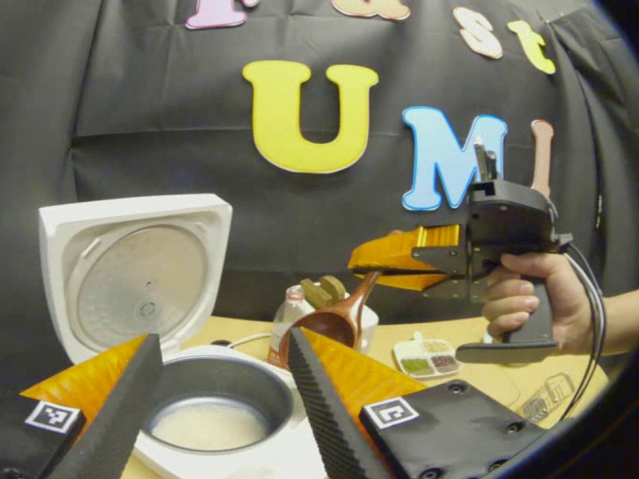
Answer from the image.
**Question:** What depth would a depth sensor at the camera report for the spot at pixel 279,421?
(A) 35.9 cm (B) 61.3 cm
**Answer:** A

**Question:** what is distance of the spot at pixel 319,114 to the camera
(A) 45.4 cm (B) 72.6 cm (C) 116.1 cm
**Answer:** B

**Question:** camera distance: the spot at pixel 456,107 less than the spot at pixel 78,185?
(A) No (B) Yes
**Answer:** A

**Question:** What is the depth value of the dish at 425,356?
(A) 69.7 cm (B) 6.9 cm (C) 32.2 cm (D) 14.9 cm
**Answer:** A

**Question:** Can you measure the spot at pixel 326,248 to the dish at 425,356?
(A) 22.0 cm (B) 43.7 cm
**Answer:** B

**Question:** Calculate the distance from the spot at pixel 396,85 to the spot at pixel 456,107.
(A) 20.5 cm (B) 13.6 cm
**Answer:** A

**Question:** What's the depth of the spot at pixel 321,68 in this frame?
(A) 69.1 cm (B) 203.9 cm (C) 350.2 cm (D) 118.7 cm
**Answer:** A

